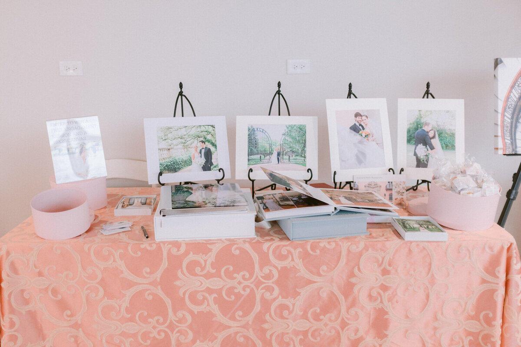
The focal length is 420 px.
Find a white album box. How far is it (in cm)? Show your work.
Pixel: (206, 224)
Opposite edges: (154, 230), (253, 220)
Apparent size = sqrt((253 - 154)**2 + (230 - 220)**2) = 100 px
Actual size ~ 35.4 cm
Distance = focal length * actual size / apparent size = 420 * 35.4 / 100 = 148.7 cm
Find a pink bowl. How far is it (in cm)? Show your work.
Pixel: (461, 209)
Opposite edges: (427, 203), (495, 215)
Apparent size = sqrt((495 - 427)**2 + (215 - 203)**2) = 69 px
Actual size ~ 25.0 cm
Distance = focal length * actual size / apparent size = 420 * 25.0 / 69 = 152.2 cm
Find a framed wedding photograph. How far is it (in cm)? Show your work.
Pixel: (186, 148)
Opposite edges: (146, 149), (227, 147)
Apparent size = sqrt((227 - 146)**2 + (149 - 147)**2) = 81 px
Actual size ~ 35.2 cm
Distance = focal length * actual size / apparent size = 420 * 35.2 / 81 = 182.5 cm
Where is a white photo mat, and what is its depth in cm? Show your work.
Pixel: (185, 174)
Opposite edges: (146, 148), (227, 148)
Apparent size = 227 - 146 = 81 px
Actual size ~ 34.6 cm
Distance = focal length * actual size / apparent size = 420 * 34.6 / 81 = 179.4 cm
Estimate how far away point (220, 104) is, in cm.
228.1
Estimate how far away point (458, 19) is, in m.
2.20
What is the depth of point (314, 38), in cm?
220.9
